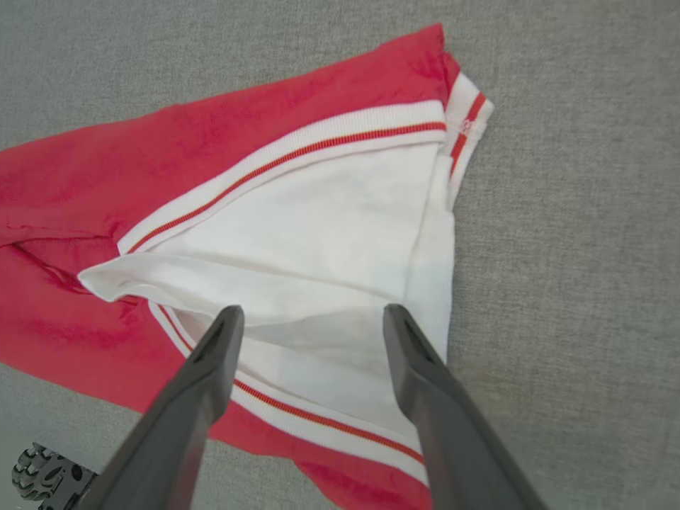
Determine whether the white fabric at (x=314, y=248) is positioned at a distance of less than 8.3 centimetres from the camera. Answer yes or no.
No
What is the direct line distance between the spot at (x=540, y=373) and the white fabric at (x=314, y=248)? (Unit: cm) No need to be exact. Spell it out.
Ten centimetres
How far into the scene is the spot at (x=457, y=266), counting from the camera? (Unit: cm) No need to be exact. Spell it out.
Fourteen centimetres
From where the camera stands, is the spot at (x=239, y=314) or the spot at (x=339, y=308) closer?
The spot at (x=239, y=314)
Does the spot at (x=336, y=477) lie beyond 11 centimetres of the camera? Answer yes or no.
Yes
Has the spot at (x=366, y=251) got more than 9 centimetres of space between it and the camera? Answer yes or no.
Yes
